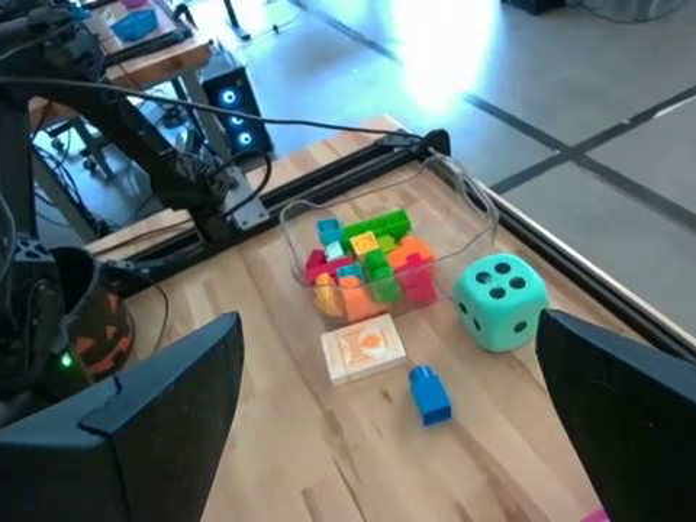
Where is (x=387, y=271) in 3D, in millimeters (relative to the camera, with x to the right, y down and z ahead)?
(49, 13, 579)

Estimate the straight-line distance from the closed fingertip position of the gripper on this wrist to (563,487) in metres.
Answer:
0.421

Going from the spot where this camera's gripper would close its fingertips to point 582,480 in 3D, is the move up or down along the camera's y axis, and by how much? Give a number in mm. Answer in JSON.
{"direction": "down", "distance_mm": 187}

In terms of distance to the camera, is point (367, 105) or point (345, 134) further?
point (367, 105)

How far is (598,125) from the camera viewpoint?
2.254 metres

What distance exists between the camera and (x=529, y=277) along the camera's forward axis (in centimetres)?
50.9

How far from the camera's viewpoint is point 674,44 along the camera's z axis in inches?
104.23

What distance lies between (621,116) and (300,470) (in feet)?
8.011

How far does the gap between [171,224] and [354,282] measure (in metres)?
0.422

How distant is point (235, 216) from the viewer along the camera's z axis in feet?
2.579

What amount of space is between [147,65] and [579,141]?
1.875 metres

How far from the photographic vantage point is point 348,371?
0.546 metres

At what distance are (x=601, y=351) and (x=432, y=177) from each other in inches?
29.15

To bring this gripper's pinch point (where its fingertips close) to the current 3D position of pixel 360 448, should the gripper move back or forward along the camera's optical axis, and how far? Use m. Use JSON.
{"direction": "forward", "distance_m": 0.390}

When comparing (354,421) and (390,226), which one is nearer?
(354,421)

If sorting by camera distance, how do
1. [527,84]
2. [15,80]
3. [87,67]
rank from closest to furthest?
[15,80]
[87,67]
[527,84]

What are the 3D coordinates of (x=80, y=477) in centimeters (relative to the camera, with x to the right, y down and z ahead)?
(-3.0, 2.4, 5.2)

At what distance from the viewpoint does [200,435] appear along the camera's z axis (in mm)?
83

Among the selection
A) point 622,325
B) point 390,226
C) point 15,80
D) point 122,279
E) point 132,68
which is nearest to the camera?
point 15,80

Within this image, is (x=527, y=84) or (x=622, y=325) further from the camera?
(x=527, y=84)

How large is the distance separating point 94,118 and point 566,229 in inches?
68.16

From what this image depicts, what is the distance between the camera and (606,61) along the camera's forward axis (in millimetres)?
2665

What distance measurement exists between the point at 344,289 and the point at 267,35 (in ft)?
13.732

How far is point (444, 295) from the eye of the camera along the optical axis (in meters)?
0.620

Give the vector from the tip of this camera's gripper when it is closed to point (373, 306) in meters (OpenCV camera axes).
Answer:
(0.019, 0.040, 0.485)

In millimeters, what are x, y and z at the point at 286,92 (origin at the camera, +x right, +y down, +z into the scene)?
(-423, -1165, 3251)

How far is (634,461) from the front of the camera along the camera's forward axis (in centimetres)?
7.6
